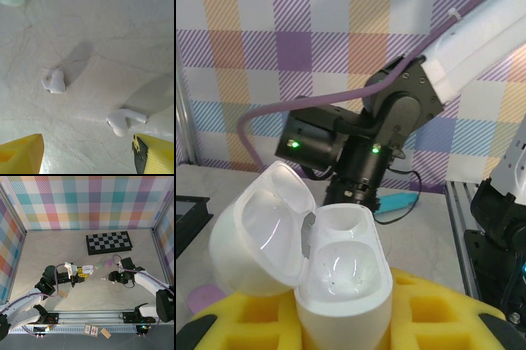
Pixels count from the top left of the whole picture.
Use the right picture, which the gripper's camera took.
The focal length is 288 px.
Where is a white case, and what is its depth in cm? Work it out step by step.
Location: (341, 280)
Edge pixels: (232, 203), (390, 310)
Apparent size = √((390 - 232)² + (310 - 203)²) = 191 px
Actual size ≈ 4.3 cm
Distance = focal length × actual size / apparent size = 288 × 4.3 / 191 = 6.5 cm
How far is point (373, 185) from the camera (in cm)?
31.6
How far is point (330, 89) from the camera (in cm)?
70.4
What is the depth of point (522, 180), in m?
0.349
